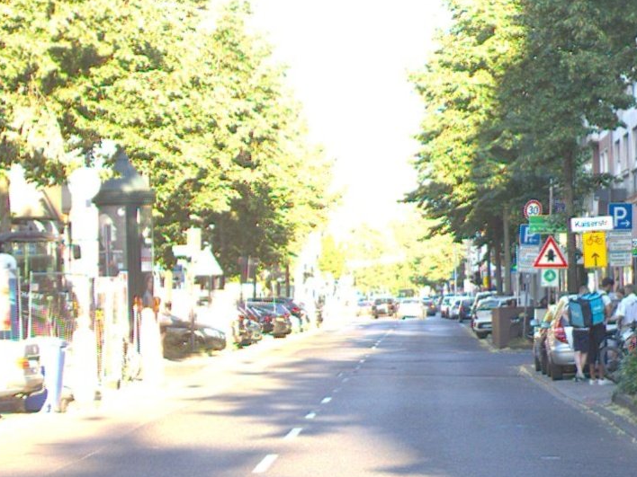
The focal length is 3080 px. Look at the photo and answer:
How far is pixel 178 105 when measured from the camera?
188ft

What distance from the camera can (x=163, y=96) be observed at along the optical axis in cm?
5759

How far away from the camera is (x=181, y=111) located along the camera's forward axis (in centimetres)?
5780

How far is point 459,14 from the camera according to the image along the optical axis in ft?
220

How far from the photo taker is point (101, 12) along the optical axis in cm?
5622

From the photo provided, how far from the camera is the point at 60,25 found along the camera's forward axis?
5636 centimetres

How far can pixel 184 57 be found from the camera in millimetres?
59082
